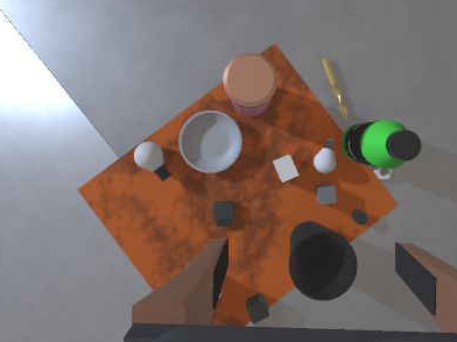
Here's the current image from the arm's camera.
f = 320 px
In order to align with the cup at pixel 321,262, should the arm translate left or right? Right.
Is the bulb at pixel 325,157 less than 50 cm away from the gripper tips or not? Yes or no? Yes.
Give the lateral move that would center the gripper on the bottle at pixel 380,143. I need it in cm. Right by 9.7 cm.
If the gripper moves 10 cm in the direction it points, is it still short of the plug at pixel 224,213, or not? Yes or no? Yes.
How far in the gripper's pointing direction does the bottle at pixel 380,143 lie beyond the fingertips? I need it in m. About 0.194 m.
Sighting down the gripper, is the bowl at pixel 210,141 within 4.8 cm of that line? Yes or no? No.
